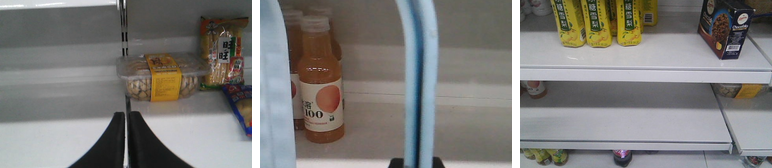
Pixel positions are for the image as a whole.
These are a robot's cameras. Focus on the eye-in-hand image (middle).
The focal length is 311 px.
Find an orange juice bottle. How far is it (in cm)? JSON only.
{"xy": [320, 83], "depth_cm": 49.2}
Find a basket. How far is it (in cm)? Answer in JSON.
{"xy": [260, 127], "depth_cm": 24.8}
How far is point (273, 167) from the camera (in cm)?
25.3
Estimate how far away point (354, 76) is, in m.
0.657
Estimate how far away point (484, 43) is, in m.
0.618
